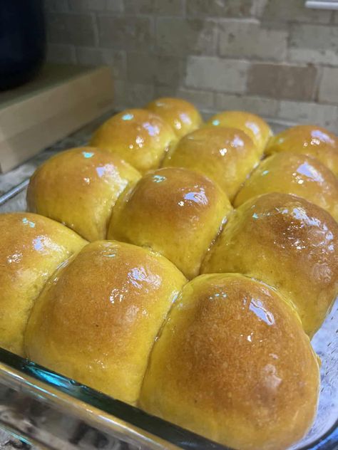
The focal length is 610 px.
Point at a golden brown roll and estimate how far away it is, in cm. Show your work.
Pixel: (103, 316)
Endpoints: (62, 373), (150, 252)
Size in pixels = √((150 - 62)² + (373 - 252)²) = 150 px
Physical size ≈ 7.5 cm
Distance from the camera = focal length · physical size / size in pixels = 610 · 7.5 / 150 = 30.5 cm
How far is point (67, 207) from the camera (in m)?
0.374
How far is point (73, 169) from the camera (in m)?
0.382
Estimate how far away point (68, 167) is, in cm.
38.4
